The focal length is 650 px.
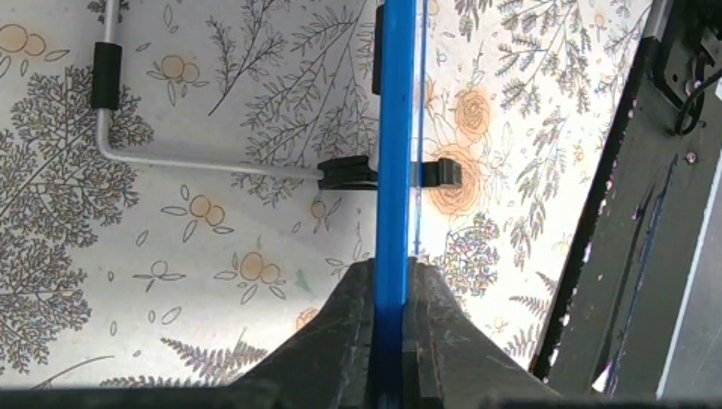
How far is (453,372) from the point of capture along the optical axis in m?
0.083

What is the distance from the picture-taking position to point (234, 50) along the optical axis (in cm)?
29.9

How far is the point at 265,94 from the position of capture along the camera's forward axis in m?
0.306

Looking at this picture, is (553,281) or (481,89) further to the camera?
(553,281)

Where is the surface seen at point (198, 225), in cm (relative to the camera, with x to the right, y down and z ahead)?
(-7.0, 0.9, 29.0)

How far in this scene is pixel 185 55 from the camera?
287 mm

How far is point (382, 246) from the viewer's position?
10.9cm

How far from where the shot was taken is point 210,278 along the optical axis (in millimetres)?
293

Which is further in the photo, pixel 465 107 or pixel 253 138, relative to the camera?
pixel 465 107

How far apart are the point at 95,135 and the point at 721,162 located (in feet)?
1.565

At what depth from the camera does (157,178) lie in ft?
0.922

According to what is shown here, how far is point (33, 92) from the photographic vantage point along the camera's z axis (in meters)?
0.257

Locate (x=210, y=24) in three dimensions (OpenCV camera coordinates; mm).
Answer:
(-66, -80, 292)

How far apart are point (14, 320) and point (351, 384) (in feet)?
0.717

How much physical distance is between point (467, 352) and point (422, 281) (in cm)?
3.5

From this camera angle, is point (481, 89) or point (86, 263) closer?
point (86, 263)

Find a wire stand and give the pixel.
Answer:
(109, 76)

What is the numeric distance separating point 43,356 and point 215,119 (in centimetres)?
11.8
